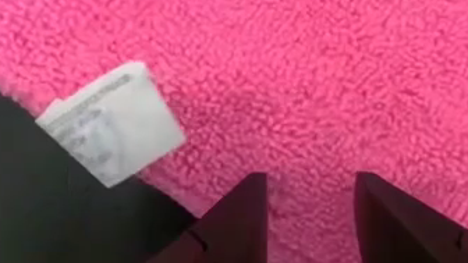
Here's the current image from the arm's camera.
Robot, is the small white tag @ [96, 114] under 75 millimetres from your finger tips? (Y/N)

Y

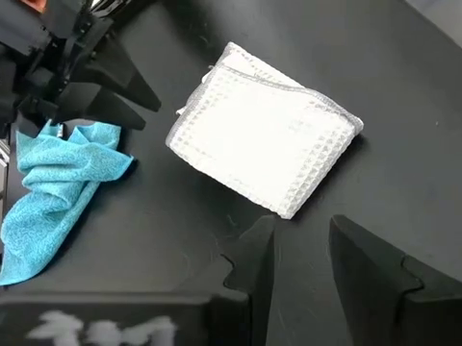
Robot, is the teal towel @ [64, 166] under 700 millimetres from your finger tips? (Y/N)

Y

